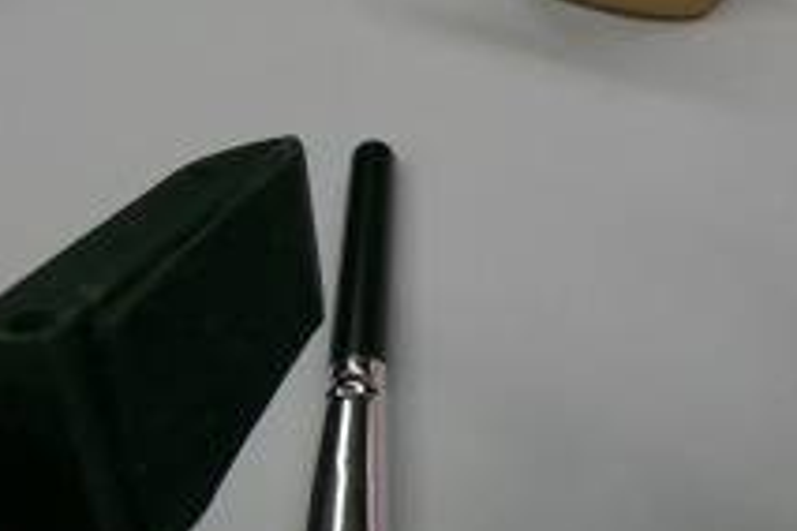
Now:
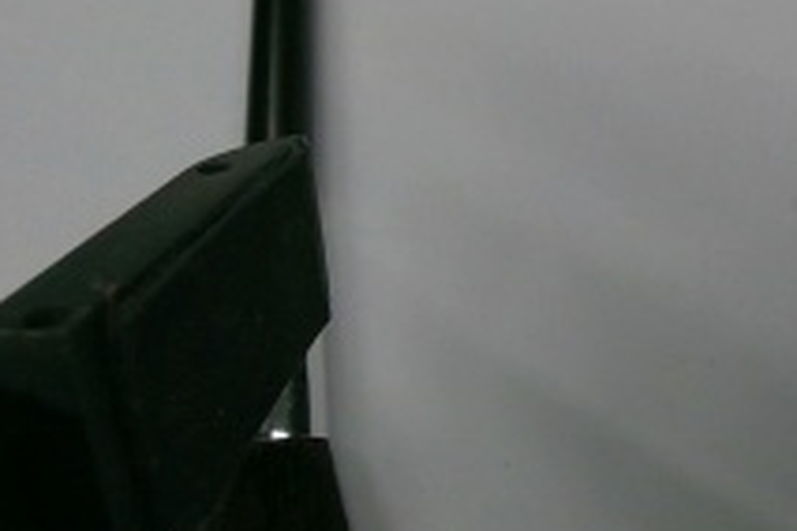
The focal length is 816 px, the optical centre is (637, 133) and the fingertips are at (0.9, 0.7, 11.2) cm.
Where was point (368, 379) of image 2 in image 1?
out of view
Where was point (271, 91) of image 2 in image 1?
[355, 300]
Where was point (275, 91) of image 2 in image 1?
[358, 300]
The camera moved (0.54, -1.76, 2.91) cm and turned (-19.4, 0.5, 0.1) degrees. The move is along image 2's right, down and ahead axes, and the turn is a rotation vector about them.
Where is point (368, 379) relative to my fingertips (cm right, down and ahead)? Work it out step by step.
In image 1: out of view, so can't triangulate
Depth by eye: about 13.6 cm
Right of the camera = (x - centre x) * depth / focal length = (368 - 637) * 13.6 / 816 = -4.5 cm
Down from the camera = (y - centre y) * depth / focal length = (379 - 133) * 13.6 / 816 = 4.1 cm
Offset = (right, down, depth) - fingertips = (-4.5, 4.1, 13.6) - (0.9, 0.7, 11.2) = (-5.4, 3.4, 2.4) cm
Between the fingers? no
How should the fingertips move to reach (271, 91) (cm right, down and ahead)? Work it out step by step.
In image 1: (355, 300)
Lens distortion: small
With the camera's turn undone = (355, 300) rotated by (19.4, -0.5, -0.1) degrees = (350, 21)
Disparity in x = 350 - 271 = 79 px
Pixels from centre = 350 - 637 = -287 px
Depth = (focal length * move right - pixels from centre * move ahead) / disparity = (816 * 0.54 - (-287) * 2.91) / 79 = (440.64 - (-835.17)) / 79 = 1275.81 / 79 = 16.1 cm
Right of the camera = (x - centre x) * depth / focal length = (271 - 637) * 16.1 / 816 = -7.2 cm
Down from the camera = (y - centre y) * depth / focal length = (91 - 133) * 16.1 / 816 = -0.8 cm
Offset = (right, down, depth) - fingertips = (-7.2, -0.8, 16.1) - (0.9, 0.7, 11.2) = (-8.1, -1.5, 4.9) cm
Between the fingers? no
